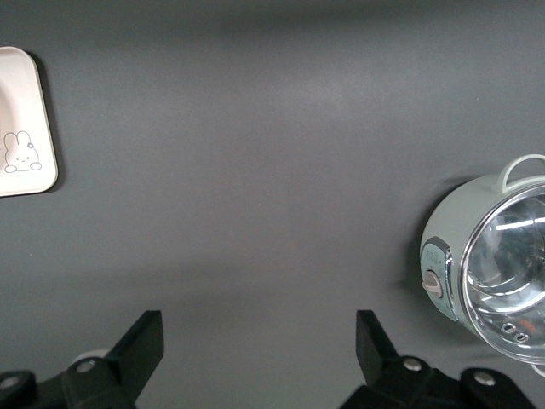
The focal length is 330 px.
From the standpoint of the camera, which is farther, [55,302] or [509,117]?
[55,302]

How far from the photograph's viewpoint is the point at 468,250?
412 mm

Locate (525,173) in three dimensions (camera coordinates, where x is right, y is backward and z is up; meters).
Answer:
(0.407, -0.529, 0.053)

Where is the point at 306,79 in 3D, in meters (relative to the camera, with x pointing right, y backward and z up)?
(0.050, -0.512, 0.197)

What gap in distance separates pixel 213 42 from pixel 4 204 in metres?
0.434

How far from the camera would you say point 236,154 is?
529mm

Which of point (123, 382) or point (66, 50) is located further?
point (66, 50)

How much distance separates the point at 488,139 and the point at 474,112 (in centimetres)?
4.9

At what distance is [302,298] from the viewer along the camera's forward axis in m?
0.564

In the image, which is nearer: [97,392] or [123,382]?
[97,392]

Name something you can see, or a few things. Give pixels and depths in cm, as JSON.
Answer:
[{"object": "silver lidded pot", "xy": [493, 256], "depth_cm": 51.6}]

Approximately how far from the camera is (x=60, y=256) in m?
0.553

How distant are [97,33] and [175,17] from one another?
0.124 metres

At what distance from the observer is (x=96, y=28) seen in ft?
1.647

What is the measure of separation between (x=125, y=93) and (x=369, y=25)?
39.3 cm

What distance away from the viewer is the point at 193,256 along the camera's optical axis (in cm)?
55.3

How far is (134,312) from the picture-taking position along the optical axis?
1.860ft

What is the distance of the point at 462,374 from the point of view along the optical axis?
101 mm
